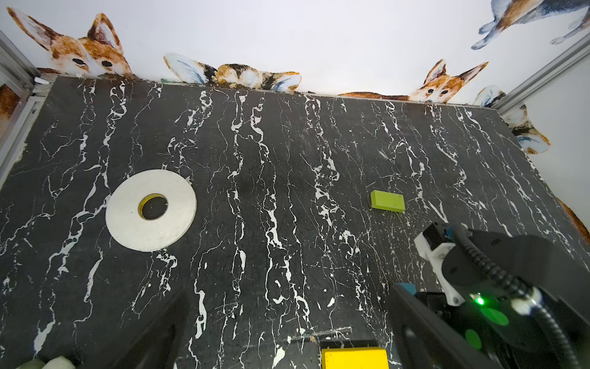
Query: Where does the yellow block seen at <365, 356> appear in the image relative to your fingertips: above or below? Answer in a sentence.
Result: The yellow block seen at <365, 356> appears below the fingertips in the image.
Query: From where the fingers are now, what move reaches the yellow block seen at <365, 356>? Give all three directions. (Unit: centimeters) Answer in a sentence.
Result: The gripper-frame move from the fingertips to the yellow block seen at <365, 356> is 10.3cm right, 23.2cm down and 8.3cm forward.
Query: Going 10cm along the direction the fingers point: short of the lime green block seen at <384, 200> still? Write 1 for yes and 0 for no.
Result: 1
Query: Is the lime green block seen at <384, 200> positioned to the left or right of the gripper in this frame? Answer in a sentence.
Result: For alignment with the lime green block seen at <384, 200>, the direction of travel is right.
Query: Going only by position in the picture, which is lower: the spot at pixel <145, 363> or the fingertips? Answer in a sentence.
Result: The spot at pixel <145, 363> is lower in the picture.
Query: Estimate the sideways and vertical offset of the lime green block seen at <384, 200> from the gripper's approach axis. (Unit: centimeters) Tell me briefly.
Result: It's 17.9cm right and 11.7cm down in the gripper's frame.
